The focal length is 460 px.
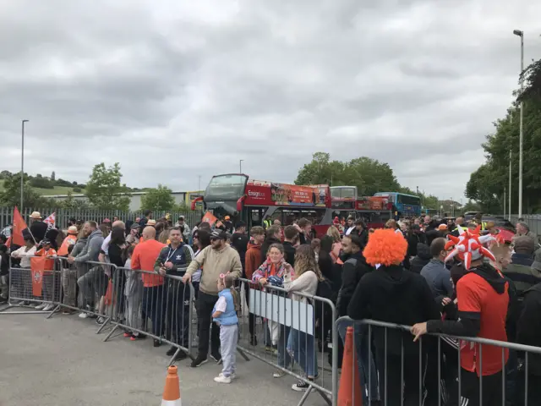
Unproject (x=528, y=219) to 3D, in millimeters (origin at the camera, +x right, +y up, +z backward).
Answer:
(14446, -922, -25688)

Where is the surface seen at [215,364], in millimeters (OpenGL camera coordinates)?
(-739, -2194, -6223)

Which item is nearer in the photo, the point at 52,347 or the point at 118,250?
the point at 52,347

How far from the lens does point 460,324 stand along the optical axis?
3354mm

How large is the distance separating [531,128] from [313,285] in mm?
28473

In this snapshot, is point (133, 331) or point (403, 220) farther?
point (403, 220)

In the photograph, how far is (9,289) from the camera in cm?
1006

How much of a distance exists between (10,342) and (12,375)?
5.50 feet

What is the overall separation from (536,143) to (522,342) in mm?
28219

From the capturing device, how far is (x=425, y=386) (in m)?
4.01

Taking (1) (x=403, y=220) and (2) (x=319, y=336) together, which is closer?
(2) (x=319, y=336)

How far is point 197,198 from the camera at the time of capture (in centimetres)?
2338

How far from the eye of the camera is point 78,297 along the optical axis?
907cm

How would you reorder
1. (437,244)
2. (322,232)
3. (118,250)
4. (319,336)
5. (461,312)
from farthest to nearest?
1. (322,232)
2. (118,250)
3. (319,336)
4. (437,244)
5. (461,312)

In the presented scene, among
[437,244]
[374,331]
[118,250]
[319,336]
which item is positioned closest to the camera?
[374,331]

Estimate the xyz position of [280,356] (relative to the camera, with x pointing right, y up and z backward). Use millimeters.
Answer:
(120, -1890, -5656)

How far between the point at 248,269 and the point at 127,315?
7.04 ft

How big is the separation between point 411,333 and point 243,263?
5738mm

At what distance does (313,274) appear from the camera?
18.2 feet

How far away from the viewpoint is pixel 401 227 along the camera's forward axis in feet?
42.0

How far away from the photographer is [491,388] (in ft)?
11.4

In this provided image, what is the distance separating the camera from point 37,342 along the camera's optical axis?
7.20m

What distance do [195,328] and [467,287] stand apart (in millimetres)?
5540
